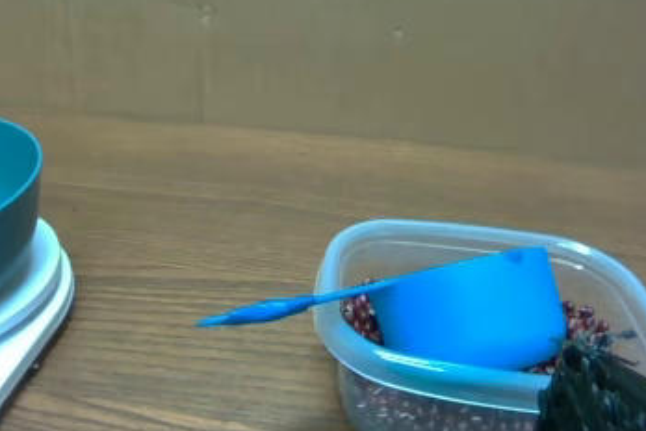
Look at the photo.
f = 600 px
> Where does the small blue scoop at pixel (470, 311) sit, left or right, with respect to the gripper? Use a full sentence.
With respect to the fingers, the small blue scoop at pixel (470, 311) is located on the right.
> How far should I advance the hand so its fingertips are level with the small blue scoop at pixel (470, 311)? Use a full sentence.
Along the gripper's pointing direction, the small blue scoop at pixel (470, 311) lies ahead of the fingertips by 5.1 inches.
